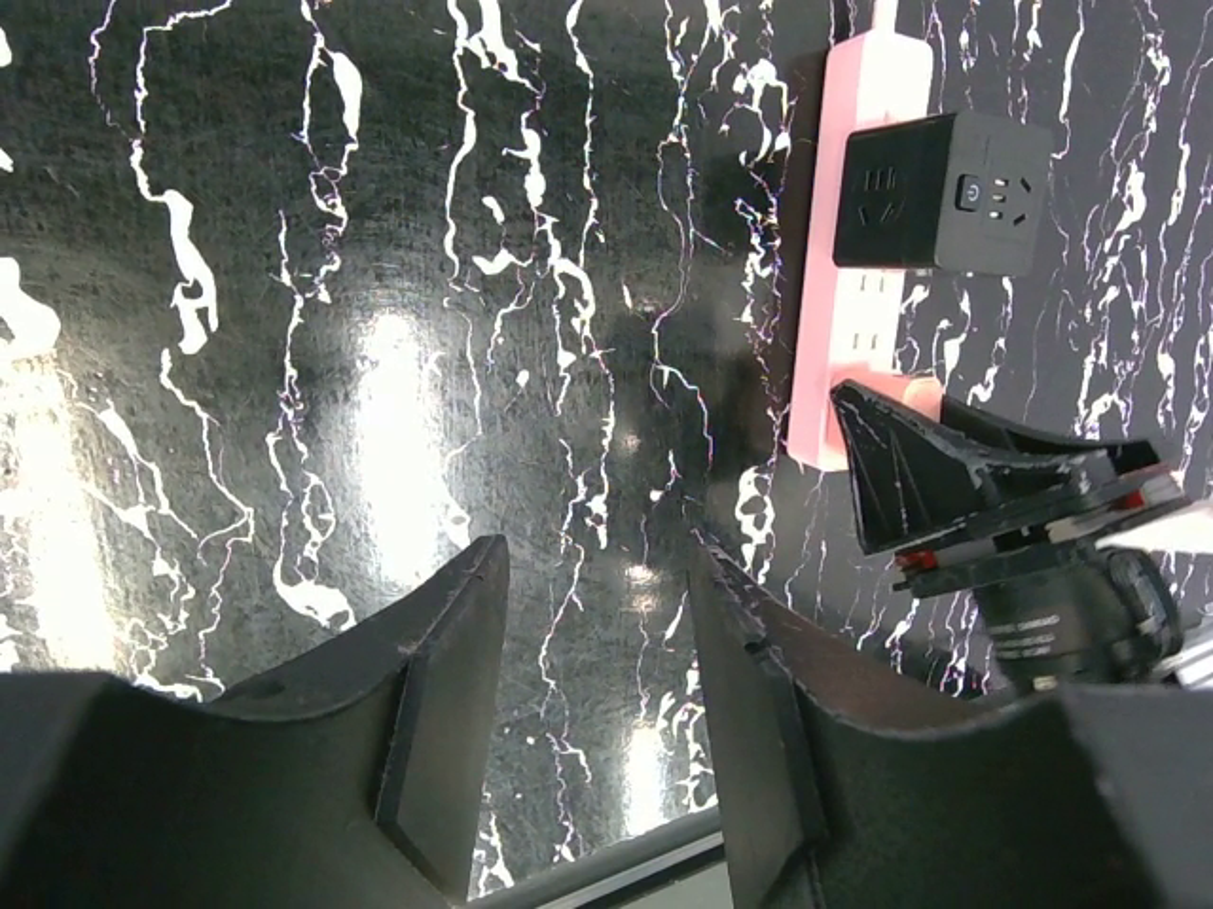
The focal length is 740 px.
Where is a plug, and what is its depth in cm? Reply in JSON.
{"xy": [941, 190], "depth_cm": 28.3}
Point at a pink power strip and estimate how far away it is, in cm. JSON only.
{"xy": [878, 74], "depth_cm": 32.7}
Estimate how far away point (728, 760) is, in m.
0.113
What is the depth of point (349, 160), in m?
0.261
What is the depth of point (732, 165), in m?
0.335
